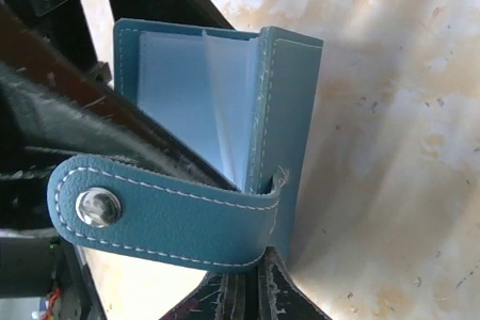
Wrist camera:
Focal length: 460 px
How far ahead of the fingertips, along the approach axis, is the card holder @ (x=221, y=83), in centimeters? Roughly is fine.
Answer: ~6 centimeters
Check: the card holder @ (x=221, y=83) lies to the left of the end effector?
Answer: yes
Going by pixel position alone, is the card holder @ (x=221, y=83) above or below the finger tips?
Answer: above
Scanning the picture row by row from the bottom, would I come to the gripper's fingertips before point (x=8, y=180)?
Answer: yes
